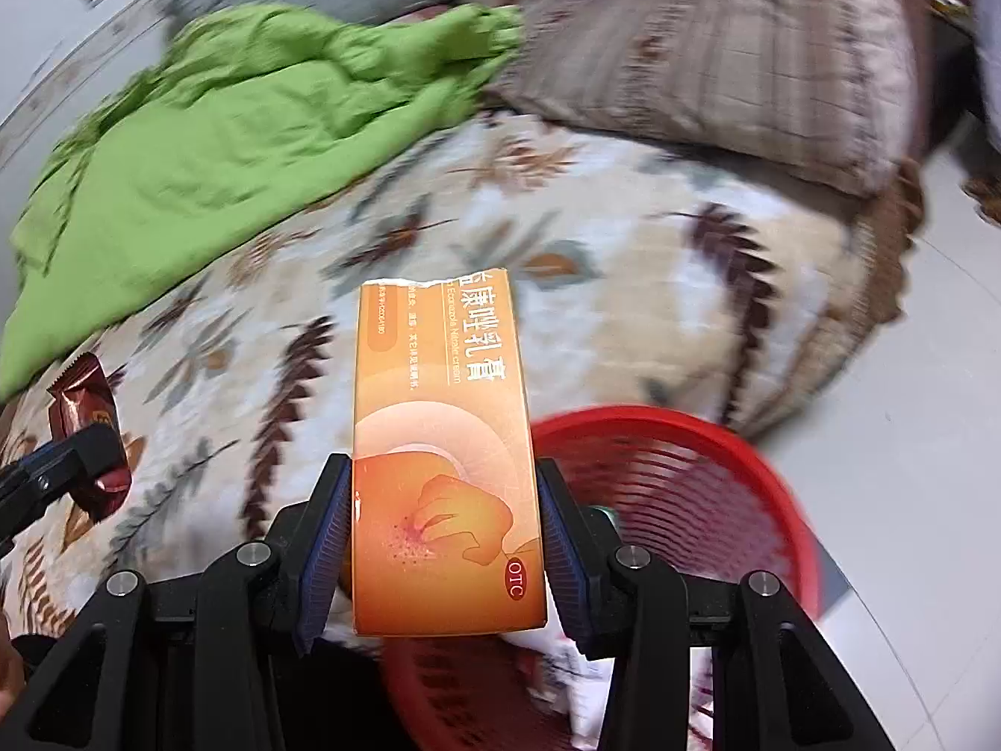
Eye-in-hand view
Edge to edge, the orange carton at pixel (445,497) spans 4.5 cm.
